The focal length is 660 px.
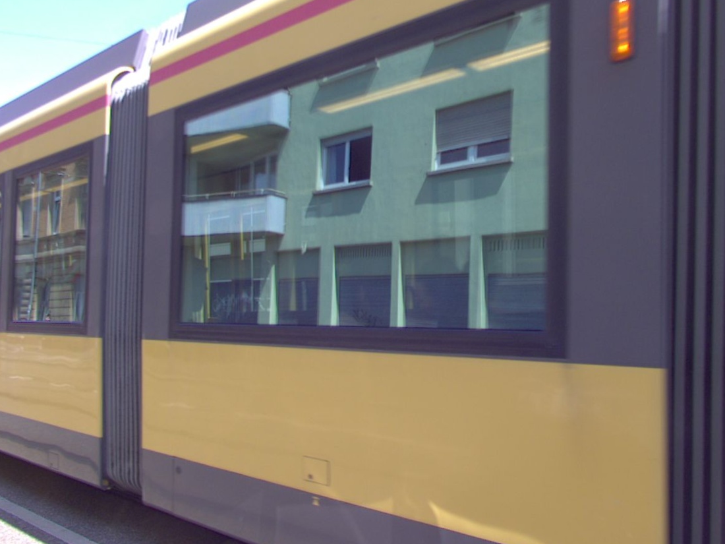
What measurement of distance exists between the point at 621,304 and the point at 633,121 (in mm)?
2662

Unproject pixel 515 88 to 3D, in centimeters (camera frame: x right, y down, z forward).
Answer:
(54, -63, 239)

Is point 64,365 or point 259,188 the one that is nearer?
point 259,188

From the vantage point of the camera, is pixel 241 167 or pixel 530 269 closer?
pixel 530 269

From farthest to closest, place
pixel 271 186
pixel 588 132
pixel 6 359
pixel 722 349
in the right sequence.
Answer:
pixel 6 359 > pixel 588 132 > pixel 271 186 > pixel 722 349

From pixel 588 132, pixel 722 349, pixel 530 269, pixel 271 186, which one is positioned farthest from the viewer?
pixel 588 132

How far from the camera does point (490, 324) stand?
2.33 m

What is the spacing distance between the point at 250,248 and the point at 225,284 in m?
0.25

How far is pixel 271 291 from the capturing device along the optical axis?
3.15 meters

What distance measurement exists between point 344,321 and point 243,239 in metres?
0.80

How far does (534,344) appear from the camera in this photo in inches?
87.8

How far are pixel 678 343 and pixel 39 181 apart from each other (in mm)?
4366

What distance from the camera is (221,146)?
11.2 ft

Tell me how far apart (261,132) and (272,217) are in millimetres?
402

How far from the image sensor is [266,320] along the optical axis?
3121 mm

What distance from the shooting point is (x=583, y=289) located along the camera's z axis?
85.7 inches

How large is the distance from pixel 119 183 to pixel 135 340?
121 centimetres

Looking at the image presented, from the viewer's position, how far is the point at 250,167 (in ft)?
10.8

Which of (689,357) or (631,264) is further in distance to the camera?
(631,264)

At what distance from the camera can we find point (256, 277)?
3210 mm

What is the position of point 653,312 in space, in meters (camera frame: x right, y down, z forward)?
(0.92, 0.13, 2.09)

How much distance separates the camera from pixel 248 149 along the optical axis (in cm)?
329

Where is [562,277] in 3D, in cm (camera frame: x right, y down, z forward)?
(76, 2, 255)
